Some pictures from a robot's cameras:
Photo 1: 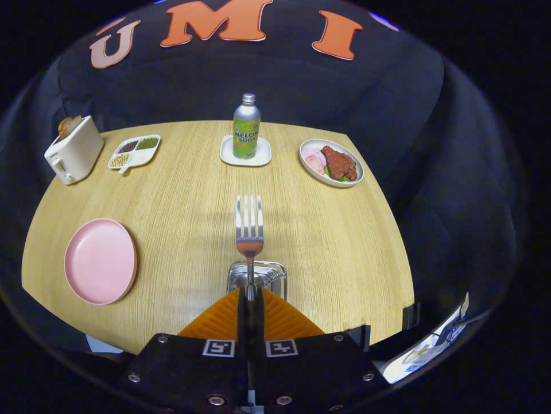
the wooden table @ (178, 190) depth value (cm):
39.2
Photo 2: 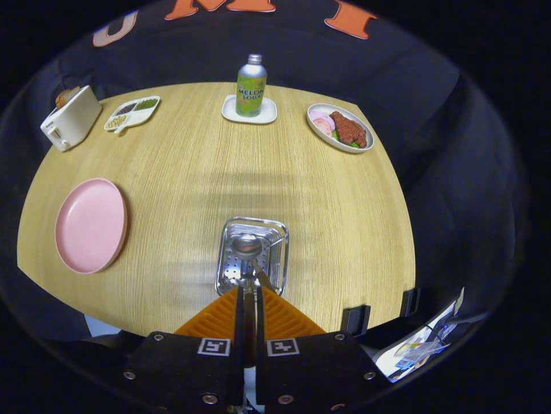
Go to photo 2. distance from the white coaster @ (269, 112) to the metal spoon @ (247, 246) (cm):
38.3
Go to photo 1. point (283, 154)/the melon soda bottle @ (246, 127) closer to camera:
melon soda bottle @ (246, 127)
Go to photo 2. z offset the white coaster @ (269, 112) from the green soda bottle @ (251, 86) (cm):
11.8
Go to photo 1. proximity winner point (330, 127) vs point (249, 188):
point (249, 188)
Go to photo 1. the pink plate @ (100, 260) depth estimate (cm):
24.3
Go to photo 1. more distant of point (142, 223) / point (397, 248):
point (397, 248)
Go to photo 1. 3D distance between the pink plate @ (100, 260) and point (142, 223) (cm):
13.8
